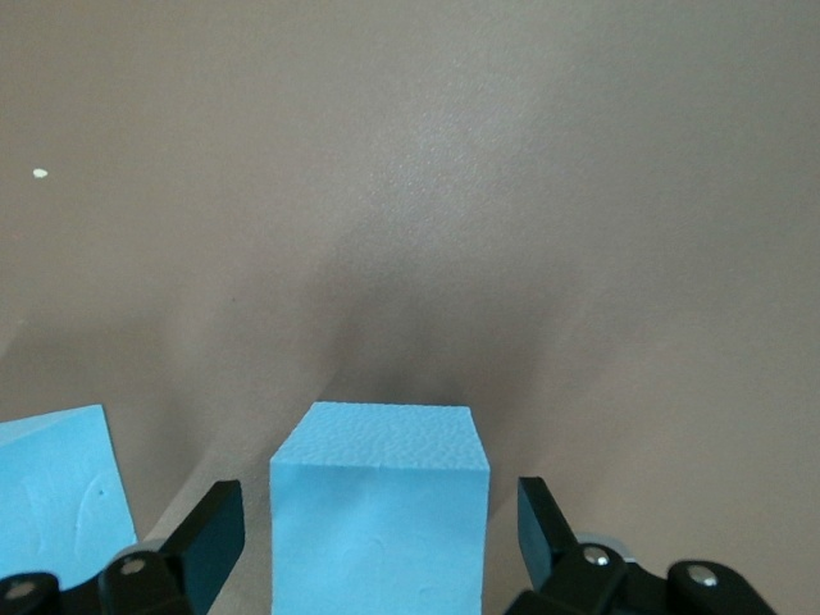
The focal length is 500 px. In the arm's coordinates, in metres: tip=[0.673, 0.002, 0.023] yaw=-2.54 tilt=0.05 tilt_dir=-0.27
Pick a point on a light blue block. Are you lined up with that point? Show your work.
Light blue block: at (379, 500)
Where the gripper would land: (380, 490)
Error right in the image ≈ 0.002 m
Error up in the image ≈ 0.011 m, ignoring height (the point only appears below the landing spot because of the viewpoint)
Image right, in the arm's axes = (cos(yaw), sin(yaw)) = (cos(-2.54), sin(-2.54)) = (-0.824, -0.566)
Image up, in the arm's axes = (-sin(yaw), cos(yaw)) = (0.566, -0.824)
Move = error right × image right + error up × image up = 0.002 × (-0.824, -0.566) + 0.011 × (0.566, -0.824) = (0.005, -0.010) m
New position = tip + move = (0.673, 0.002) + (0.005, -0.010) = (0.678, -0.008) m
Distance to move = √(0.005² + (-0.010)²) = 0.011 m
Lined up (within 0.02 m)? 0.011 < 0.02, so yes
